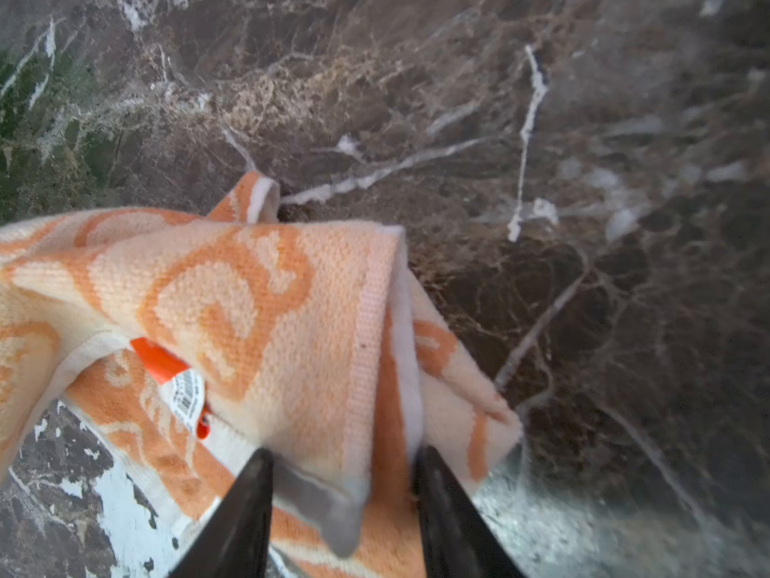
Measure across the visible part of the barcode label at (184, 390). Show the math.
Real span ≈ 1.3 cm
Edges: (174, 377), (201, 413)
Apparent span = sqrt((201 - 174)^2 + (413 - 377)^2) = 45 px
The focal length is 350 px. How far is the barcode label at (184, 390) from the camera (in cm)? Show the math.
Distance from the camera = focal length * real span / apparent span = 350 * 1.3 / 45 = 10.1 cm
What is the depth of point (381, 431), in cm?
8.5
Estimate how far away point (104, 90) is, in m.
0.20
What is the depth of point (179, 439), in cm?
13.7
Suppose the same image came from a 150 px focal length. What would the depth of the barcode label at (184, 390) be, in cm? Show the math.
Distance from the camera = focal length * real span / apparent span = 150 * 1.3 / 45 = 4.3 cm
